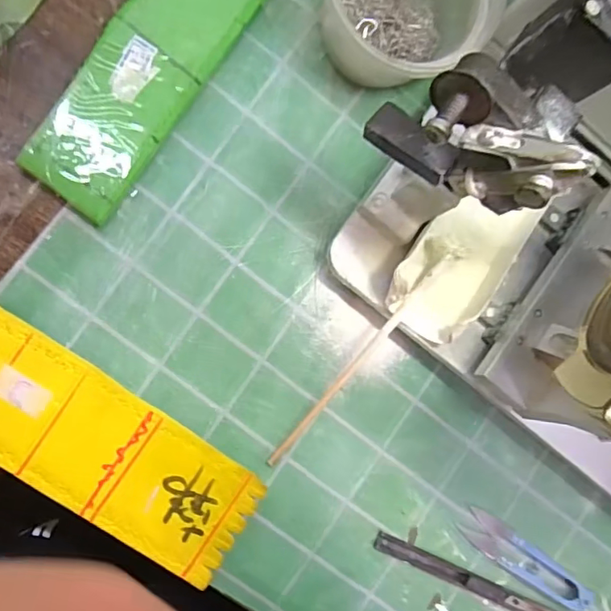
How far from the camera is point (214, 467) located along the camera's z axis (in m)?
0.276

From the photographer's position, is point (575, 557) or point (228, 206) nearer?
point (228, 206)

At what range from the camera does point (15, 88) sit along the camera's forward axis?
0.285 m

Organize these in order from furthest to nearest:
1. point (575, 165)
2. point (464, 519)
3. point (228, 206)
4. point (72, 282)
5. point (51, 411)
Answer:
point (464, 519)
point (228, 206)
point (72, 282)
point (51, 411)
point (575, 165)

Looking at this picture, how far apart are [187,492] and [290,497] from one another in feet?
0.234

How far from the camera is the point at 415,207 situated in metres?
0.307

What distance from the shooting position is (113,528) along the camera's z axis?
0.833 ft

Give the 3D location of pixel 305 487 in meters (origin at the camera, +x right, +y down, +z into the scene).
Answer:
(-0.001, 0.112, 0.316)

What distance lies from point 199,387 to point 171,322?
4.2 centimetres

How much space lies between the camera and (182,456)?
27.0cm

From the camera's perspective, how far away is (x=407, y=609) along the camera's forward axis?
330 millimetres

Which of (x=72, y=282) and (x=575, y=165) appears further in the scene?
(x=72, y=282)

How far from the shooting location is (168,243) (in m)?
0.301

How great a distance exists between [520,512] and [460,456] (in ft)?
0.193

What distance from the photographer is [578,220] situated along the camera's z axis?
1.149ft

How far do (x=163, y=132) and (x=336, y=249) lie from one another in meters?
0.118

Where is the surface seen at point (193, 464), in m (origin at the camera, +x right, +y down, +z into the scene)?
(-0.061, 0.086, 0.272)

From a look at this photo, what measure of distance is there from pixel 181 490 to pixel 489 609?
0.732 feet

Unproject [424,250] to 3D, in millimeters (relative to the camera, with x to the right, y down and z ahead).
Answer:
(66, -30, 328)

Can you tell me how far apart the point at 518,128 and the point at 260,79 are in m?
0.169

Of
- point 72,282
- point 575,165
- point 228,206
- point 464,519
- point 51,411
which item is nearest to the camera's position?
point 575,165

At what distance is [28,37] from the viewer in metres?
0.290
